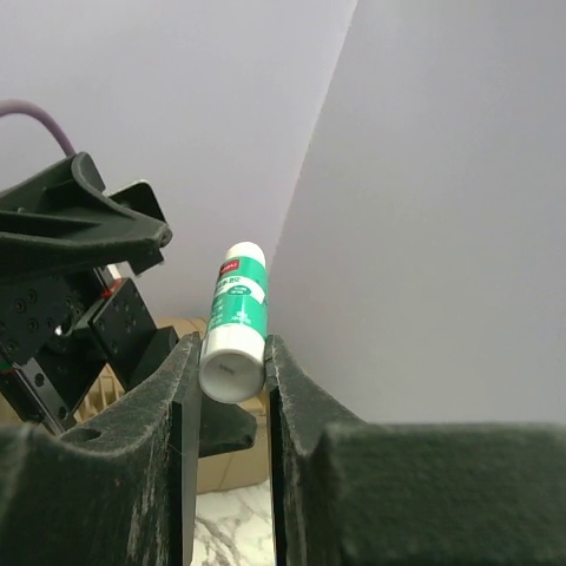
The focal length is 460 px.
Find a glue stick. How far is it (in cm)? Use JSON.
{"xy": [231, 368], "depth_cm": 12.5}
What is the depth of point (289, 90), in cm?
81.4
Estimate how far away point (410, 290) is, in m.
0.714
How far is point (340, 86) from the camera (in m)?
0.838
